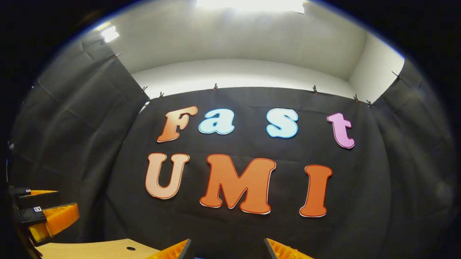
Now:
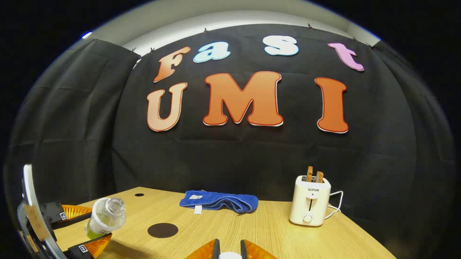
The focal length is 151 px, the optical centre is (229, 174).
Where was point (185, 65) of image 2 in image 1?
[190, 132]
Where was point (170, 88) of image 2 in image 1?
[173, 157]
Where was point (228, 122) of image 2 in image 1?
[223, 206]
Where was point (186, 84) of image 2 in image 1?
[188, 157]
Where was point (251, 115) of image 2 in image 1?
[244, 202]
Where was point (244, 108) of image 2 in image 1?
[238, 196]
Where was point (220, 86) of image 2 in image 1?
[219, 169]
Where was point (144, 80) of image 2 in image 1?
[148, 134]
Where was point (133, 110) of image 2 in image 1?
[132, 162]
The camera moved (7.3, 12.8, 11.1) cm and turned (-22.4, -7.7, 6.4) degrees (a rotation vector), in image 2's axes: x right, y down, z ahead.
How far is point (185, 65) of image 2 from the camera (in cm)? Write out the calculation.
Match in image 1: (190, 132)
Lens distortion: too large to triangulate
Depth ≈ 60.7 cm
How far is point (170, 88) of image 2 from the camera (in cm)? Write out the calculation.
Match in image 1: (173, 157)
Lens distortion: too large to triangulate
Depth ≈ 64.7 cm
